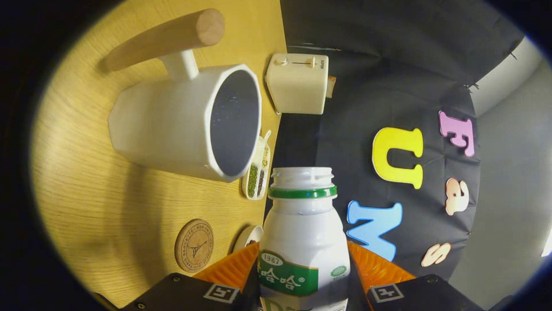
Is the spot at x=176, y=266 at a shallower depth than the white cup at x=188, y=122? Yes or no?
Answer:
no
Of the cream toaster at x=298, y=83 and the round coaster at x=195, y=246, which one is farther from the camera? Answer in a sentence.
Answer:
Measured from the camera, the farther of the round coaster at x=195, y=246 and the cream toaster at x=298, y=83 is the cream toaster.
What is the depth value of the bottle at x=303, y=259? Answer in a sentence.
Answer:
The distance from the camera to the bottle at x=303, y=259 comes out to 7.8 cm.
Depth check: which is nearer the camera, the small white dish at x=247, y=236 or the spot at x=414, y=238? Answer in a sentence.
Answer:
Out of the small white dish at x=247, y=236 and the spot at x=414, y=238, closest to the camera is the small white dish at x=247, y=236.
What's the depth to the spot at x=269, y=100? Answer in a sentence.
Answer:
The camera sees the spot at x=269, y=100 at a depth of 53.1 cm.
Which is the more distant of the spot at x=386, y=46 and the spot at x=156, y=180? Answer in a sentence.
Answer:
Measured from the camera, the farther of the spot at x=386, y=46 and the spot at x=156, y=180 is the spot at x=386, y=46.
Estimate the camera's range to the spot at x=404, y=277. Answer in a sentence.
Answer:
The depth at the spot at x=404, y=277 is 6.3 cm.
camera to the spot at x=439, y=134 distance pls
Answer in a sentence.
Answer:
The distance from the camera to the spot at x=439, y=134 comes out to 64.0 cm.
